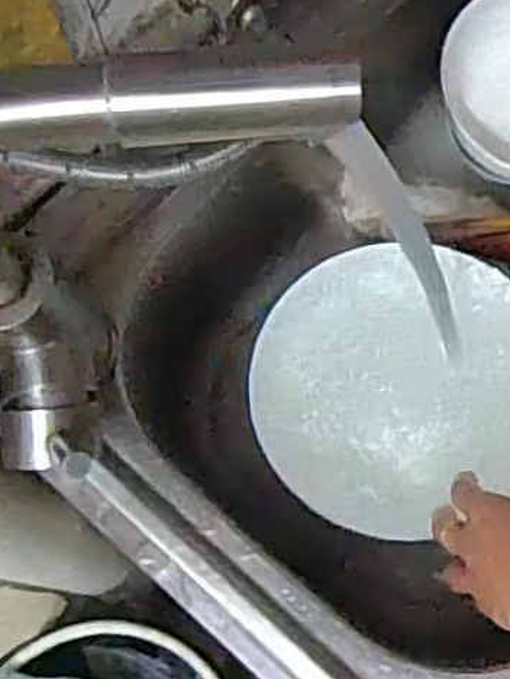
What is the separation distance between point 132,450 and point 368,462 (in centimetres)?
14.4

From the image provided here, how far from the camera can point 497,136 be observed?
0.595 meters

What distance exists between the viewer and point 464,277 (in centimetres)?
57.8

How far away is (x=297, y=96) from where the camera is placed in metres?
0.259

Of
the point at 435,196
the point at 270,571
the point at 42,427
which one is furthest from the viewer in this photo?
the point at 435,196

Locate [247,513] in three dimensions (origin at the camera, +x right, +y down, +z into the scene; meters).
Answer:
(-0.004, 0.119, 0.629)

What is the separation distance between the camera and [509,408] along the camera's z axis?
0.545 meters

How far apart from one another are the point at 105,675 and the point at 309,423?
1.535 feet

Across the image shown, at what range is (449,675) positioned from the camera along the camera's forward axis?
0.439 metres

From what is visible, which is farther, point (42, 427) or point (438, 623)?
point (438, 623)

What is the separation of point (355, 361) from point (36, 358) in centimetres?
21.4

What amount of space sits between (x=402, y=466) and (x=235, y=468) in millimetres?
134

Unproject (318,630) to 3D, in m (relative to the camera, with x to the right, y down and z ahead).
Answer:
(0.032, 0.144, 0.451)

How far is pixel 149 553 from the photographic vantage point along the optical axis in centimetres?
46.5

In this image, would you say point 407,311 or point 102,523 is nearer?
point 102,523

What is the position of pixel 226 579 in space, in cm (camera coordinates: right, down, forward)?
(-1.3, 11.8, 45.4)

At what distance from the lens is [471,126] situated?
1.948 feet

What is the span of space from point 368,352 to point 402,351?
2.1cm

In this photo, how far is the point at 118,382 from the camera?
509 mm

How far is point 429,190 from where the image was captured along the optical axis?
0.642 meters

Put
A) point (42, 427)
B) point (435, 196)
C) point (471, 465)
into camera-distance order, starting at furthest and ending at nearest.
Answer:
point (435, 196) → point (471, 465) → point (42, 427)
